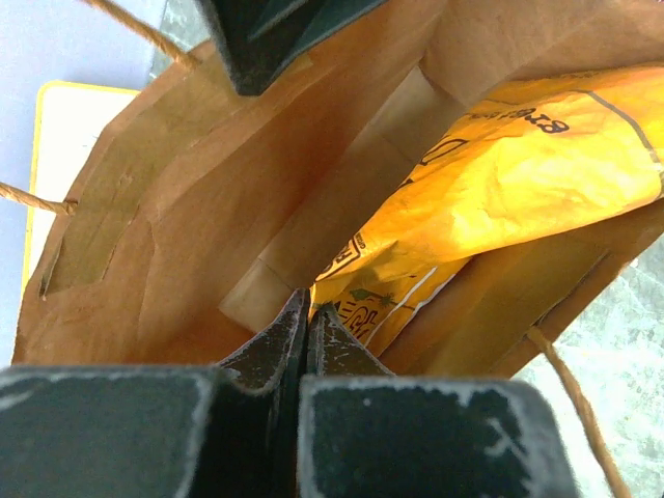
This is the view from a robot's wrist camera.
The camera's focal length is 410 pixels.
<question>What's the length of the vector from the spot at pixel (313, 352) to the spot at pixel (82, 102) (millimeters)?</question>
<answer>509 mm.</answer>
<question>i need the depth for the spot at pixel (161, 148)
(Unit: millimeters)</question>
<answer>166 mm.</answer>
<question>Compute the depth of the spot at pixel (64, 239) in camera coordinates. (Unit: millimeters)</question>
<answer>156 mm.</answer>
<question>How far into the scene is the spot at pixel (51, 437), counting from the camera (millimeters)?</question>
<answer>32 mm.</answer>
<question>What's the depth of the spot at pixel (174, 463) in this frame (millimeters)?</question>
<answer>32 mm.</answer>
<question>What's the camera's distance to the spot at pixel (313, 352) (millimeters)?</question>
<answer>93 mm.</answer>
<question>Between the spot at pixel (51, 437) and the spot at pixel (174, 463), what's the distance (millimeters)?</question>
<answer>10 mm.</answer>
